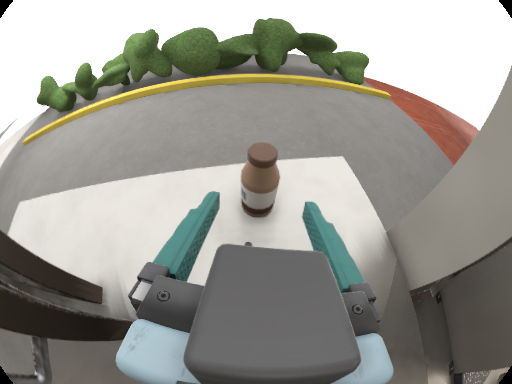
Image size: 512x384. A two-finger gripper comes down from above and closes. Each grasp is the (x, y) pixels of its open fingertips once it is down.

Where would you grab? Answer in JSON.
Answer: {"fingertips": [[233, 185], [289, 164]]}

